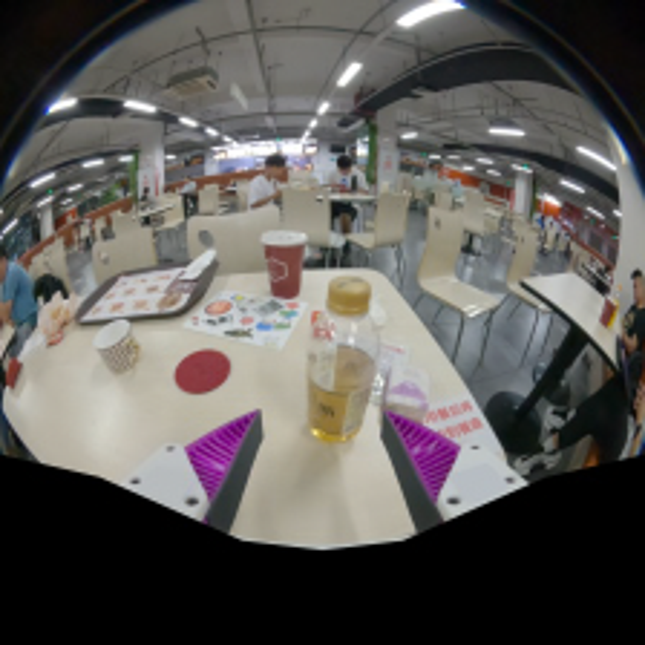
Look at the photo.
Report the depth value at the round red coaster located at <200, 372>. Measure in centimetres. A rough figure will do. 33 centimetres
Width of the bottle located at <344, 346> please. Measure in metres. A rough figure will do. 0.05 metres
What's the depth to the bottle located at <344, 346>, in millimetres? 176 millimetres
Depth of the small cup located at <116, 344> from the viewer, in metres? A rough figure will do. 0.28 metres
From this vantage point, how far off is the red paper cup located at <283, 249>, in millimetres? 447 millimetres
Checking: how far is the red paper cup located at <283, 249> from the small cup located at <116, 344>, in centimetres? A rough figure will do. 34 centimetres
